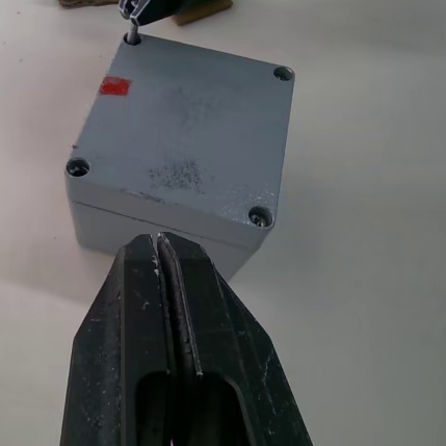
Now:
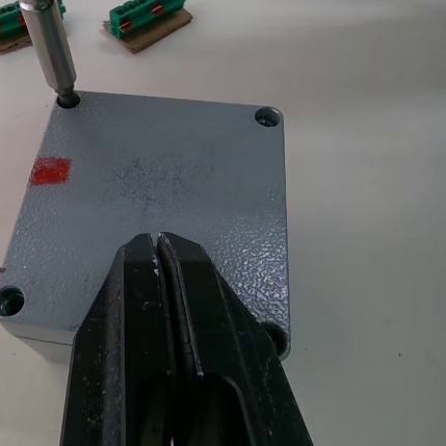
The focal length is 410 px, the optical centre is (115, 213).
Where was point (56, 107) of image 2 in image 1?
[122, 43]
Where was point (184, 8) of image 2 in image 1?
out of view
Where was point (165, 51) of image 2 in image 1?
[206, 28]
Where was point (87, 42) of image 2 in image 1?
hidden
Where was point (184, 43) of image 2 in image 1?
[223, 23]
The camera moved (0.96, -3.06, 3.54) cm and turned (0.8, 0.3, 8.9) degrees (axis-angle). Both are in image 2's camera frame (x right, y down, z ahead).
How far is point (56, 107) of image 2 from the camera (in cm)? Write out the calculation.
In image 1: (122, 43)
Lens distortion: small
Corrected for the turn = (122, 43) rotated by (-0.8, -0.3, -8.9) degrees = (94, 51)
Disparity in y = 51 - 107 = -56 px
Pixels from centre = 51 - 213 = -162 px
Depth = (focal length * move down - pixels from centre * move ahead) / disparity = (410 * (-3.06) - (-162) * 3.54) / (-56) = (-1254.6 - (-573.48)) / (-56) = -681.12 / (-56) = 12.2 cm
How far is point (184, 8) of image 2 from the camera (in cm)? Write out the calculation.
In image 1: out of view, so can't triangulate
Depth by eye ≈ 21.6 cm
